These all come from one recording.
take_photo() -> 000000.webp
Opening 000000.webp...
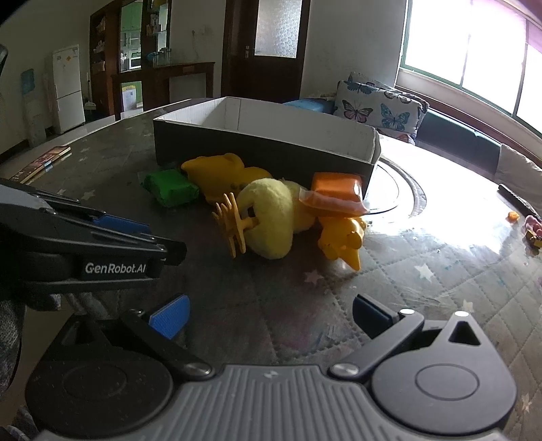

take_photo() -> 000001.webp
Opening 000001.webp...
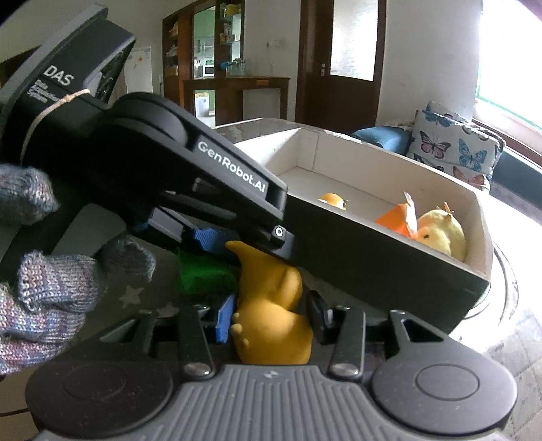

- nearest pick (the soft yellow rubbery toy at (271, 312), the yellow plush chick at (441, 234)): the soft yellow rubbery toy
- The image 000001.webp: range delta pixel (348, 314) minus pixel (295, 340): -0.025 meters
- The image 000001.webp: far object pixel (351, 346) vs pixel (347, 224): pixel (347, 224)
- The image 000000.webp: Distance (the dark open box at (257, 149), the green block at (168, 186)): 0.098 meters
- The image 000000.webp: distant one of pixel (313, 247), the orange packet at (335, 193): pixel (313, 247)
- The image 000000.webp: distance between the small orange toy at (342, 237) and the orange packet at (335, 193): 0.035 meters
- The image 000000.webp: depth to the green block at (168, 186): 0.237 meters
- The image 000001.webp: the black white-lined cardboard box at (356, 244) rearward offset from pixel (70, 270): 0.088 meters
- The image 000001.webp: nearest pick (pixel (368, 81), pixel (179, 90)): pixel (368, 81)
